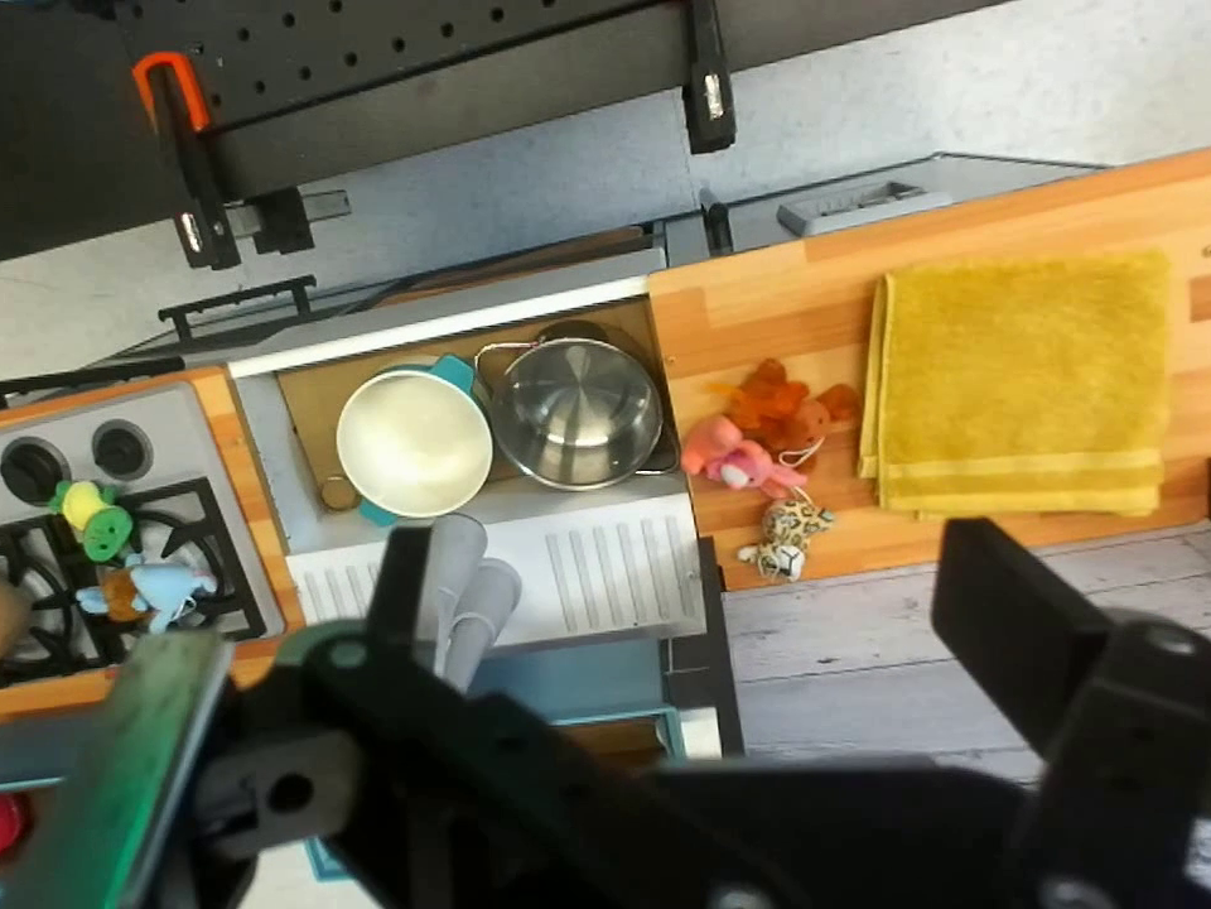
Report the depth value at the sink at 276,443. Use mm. 751 mm
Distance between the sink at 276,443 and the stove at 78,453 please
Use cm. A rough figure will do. 15 cm
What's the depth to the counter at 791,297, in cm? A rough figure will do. 63 cm
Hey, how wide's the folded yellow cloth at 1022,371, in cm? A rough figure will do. 19 cm
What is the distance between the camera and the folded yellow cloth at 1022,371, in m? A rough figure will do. 0.60 m
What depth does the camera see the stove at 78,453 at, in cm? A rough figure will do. 72 cm
